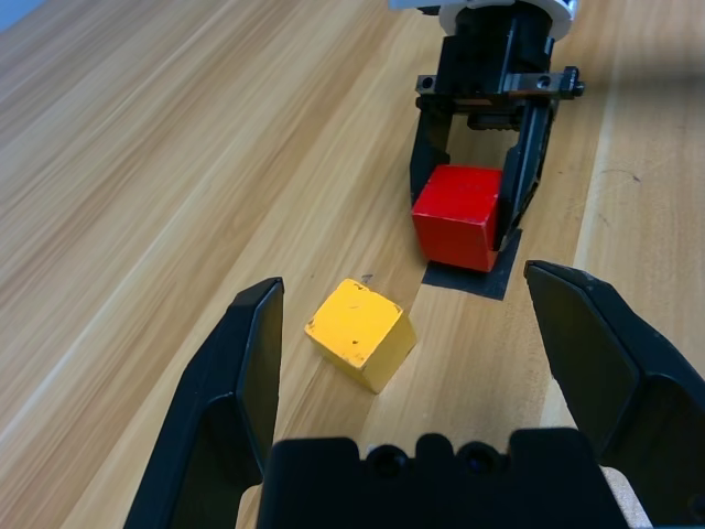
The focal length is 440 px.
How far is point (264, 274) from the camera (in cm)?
29.4
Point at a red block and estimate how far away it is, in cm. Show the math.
Location: (454, 212)
Edges: (452, 265), (458, 167)
Size in pixels = √((458 − 452)² + (265 − 167)²) = 98 px
True size ≈ 5.5 cm
Depth = focal length × true size ÷ size in pixels = 440 × 5.5 ÷ 98 = 24.7 cm
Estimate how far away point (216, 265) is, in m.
0.309
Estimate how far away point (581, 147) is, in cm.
29.4
